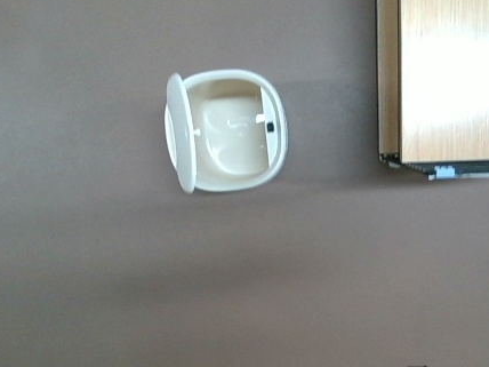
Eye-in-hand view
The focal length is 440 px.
Can you estimate how wide the trash can actually is (cm)?
=> 14.4
How far does the camera sit from the trash can (cm)?
=> 60.1
